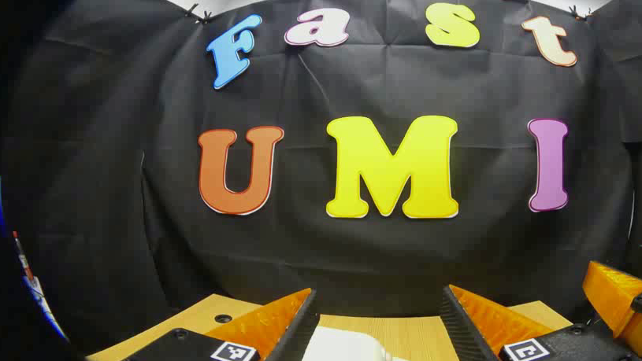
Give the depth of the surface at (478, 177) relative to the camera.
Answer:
It's roughly 0.531 m from the lens.
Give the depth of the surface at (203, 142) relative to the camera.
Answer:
It's roughly 0.745 m from the lens.
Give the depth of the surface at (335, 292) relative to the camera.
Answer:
It's roughly 0.620 m from the lens.
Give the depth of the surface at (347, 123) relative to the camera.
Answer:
It's roughly 0.617 m from the lens.
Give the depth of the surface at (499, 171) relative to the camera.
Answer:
It's roughly 0.515 m from the lens.
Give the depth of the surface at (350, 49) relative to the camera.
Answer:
It's roughly 0.627 m from the lens.
